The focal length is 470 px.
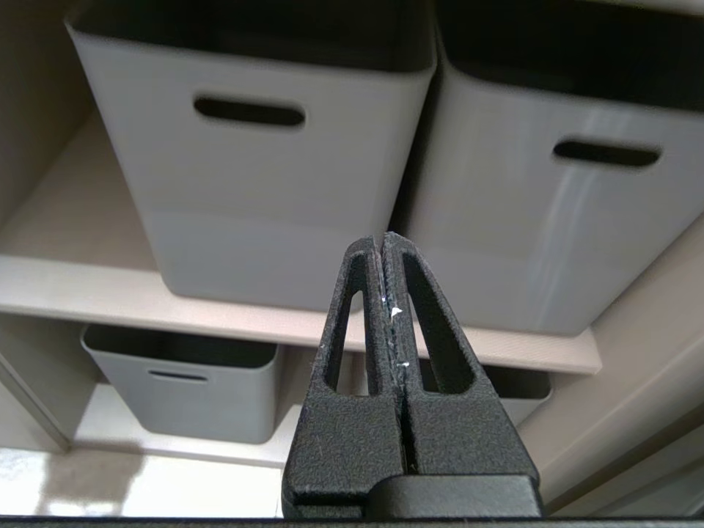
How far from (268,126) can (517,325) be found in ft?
1.20

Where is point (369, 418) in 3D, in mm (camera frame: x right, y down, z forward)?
(3, 26, 80)

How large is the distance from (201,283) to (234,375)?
16.4 centimetres

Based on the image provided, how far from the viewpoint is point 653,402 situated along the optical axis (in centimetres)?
48.7

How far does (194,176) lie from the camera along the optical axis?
0.39 metres

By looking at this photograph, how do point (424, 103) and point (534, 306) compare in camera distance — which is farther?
point (534, 306)

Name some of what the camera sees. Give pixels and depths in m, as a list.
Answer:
- shelves [89, 213]: 0.602 m

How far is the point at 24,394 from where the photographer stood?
642 millimetres

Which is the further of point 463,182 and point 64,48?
point 64,48

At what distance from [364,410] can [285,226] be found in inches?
14.15

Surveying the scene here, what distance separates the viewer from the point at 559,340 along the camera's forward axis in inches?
22.07

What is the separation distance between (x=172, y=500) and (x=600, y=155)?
810 mm

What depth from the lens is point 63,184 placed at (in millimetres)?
627

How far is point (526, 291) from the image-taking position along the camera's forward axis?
496mm

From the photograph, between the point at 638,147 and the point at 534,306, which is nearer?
the point at 638,147

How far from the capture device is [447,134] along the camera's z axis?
1.159 ft

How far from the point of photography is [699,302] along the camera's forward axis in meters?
0.42

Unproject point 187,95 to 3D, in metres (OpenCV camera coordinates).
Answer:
(-0.114, -0.116, 0.324)
